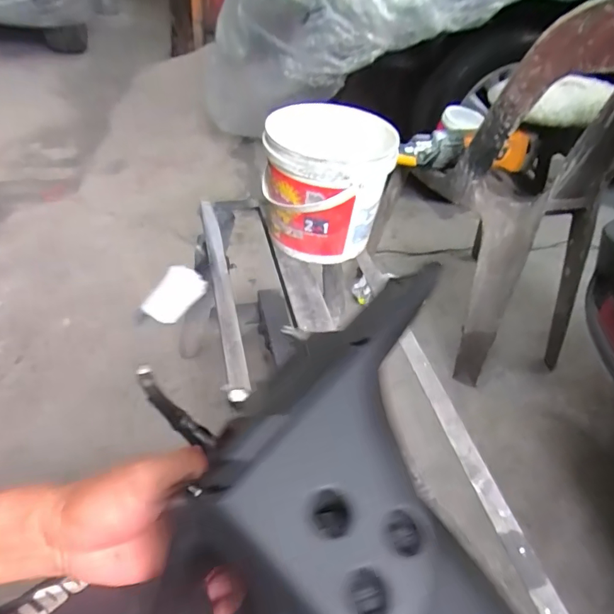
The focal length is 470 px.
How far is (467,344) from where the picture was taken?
1.012 metres

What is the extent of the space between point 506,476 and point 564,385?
31.1 centimetres

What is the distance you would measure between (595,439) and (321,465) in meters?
0.994

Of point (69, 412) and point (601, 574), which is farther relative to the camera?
point (69, 412)

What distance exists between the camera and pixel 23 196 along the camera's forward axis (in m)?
1.712

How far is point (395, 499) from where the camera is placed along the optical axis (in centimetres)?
17.0

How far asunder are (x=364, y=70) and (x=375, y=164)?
2.741 ft

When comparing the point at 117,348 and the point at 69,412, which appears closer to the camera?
the point at 69,412

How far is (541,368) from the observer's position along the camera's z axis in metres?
1.106

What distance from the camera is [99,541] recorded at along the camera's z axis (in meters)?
0.272

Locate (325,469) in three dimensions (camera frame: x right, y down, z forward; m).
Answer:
(0.007, 0.058, 0.168)

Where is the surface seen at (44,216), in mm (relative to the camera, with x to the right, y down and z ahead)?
(-908, -311, 1614)

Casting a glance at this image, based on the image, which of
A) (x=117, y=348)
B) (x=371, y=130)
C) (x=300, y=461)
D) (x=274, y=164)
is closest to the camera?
(x=300, y=461)

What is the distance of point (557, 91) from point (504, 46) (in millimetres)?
603

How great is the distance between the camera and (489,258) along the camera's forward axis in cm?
92.3

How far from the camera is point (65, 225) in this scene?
1563 mm

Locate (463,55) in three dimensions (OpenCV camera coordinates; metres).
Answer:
(0.447, -0.715, 1.341)

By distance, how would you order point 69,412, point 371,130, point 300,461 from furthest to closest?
point 69,412
point 371,130
point 300,461

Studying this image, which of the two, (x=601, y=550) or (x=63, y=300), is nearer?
(x=601, y=550)

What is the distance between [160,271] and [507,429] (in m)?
0.951

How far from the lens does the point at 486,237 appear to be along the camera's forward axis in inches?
35.41

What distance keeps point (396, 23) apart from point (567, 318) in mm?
902

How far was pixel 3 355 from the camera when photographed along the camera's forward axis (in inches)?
41.32
